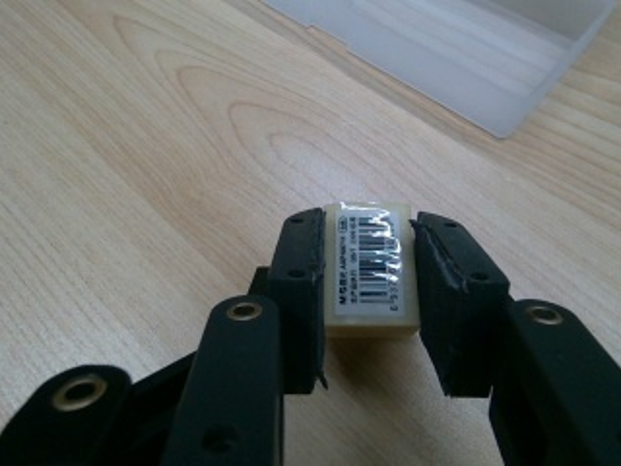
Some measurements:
Give a pixel on the small white block, and its distance along the optical axis in centimetres. Format: JSON
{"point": [371, 268], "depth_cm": 9.3}
Along the viewing direction, how far away is the wooden table at x=101, y=164? In centimetres, please. Format: JSON
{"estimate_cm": 14.6}
